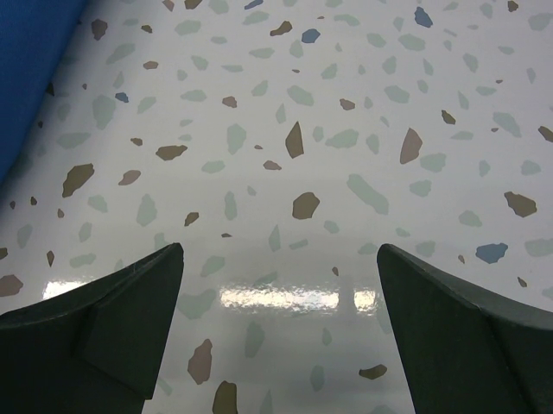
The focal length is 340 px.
The fingertips would draw level with the royal-blue cloth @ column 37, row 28 after a forward move of 0.123 metres.
With respect to the fingers, the royal-blue cloth is located on the left.
